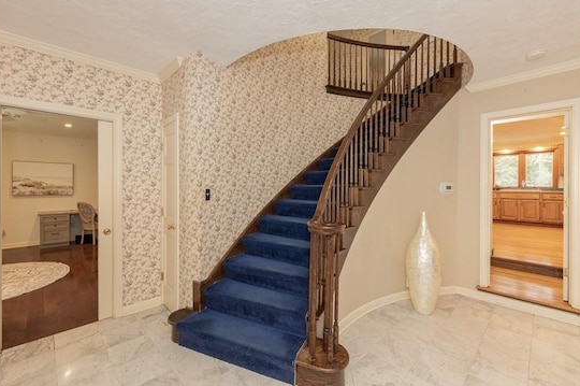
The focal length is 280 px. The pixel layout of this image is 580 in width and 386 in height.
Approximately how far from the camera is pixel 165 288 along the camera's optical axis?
3.12m

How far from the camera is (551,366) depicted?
223 centimetres

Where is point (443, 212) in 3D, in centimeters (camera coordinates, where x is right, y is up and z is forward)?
(193, -24, 357)

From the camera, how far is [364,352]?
2368mm

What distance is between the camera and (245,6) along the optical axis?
6.16 ft

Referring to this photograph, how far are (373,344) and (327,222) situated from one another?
1.15 meters

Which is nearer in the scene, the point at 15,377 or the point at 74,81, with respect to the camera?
the point at 15,377

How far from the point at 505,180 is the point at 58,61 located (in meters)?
10.2

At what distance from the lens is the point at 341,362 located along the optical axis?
1974 mm

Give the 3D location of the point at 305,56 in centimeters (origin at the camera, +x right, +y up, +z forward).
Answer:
(22, 203, 406)

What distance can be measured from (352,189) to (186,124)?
5.78ft

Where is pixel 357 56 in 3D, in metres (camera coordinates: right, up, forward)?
(1.21, 2.49, 5.01)

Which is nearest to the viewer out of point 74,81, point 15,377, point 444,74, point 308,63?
point 15,377

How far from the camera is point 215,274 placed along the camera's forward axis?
113 inches

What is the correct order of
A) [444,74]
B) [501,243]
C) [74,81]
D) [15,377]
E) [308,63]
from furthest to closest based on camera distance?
[501,243], [308,63], [444,74], [74,81], [15,377]

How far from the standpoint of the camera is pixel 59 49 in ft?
7.89

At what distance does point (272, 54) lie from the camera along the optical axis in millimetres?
3503

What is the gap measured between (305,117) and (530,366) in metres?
3.48

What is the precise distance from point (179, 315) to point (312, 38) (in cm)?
409

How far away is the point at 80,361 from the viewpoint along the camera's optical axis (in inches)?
84.9

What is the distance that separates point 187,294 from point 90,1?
257cm

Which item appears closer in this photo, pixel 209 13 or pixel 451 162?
pixel 209 13
